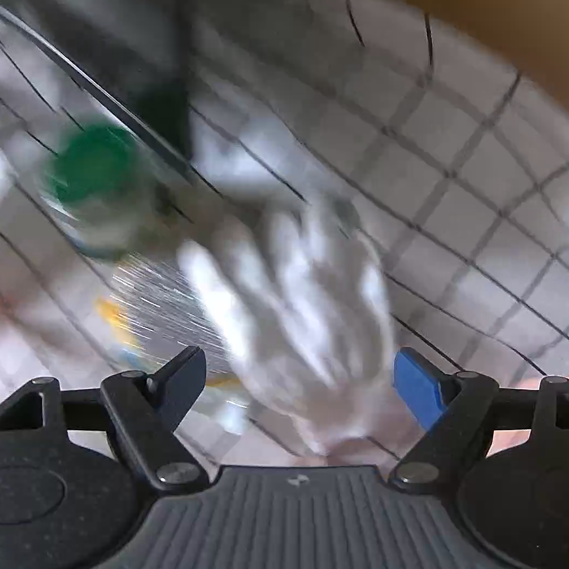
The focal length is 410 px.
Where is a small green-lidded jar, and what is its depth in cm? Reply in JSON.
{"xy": [97, 186], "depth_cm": 22.2}
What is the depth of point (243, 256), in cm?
23.0
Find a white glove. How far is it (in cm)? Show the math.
Pixel: (300, 317)
Edge pixels: (230, 362), (383, 283)
Size in pixels = √((383 − 230)² + (362 − 283)²) = 172 px
Actual size ≈ 10.3 cm
Distance = focal length × actual size / size in pixels = 410 × 10.3 / 172 = 24.6 cm
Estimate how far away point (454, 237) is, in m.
0.246
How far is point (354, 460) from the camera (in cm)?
24.5
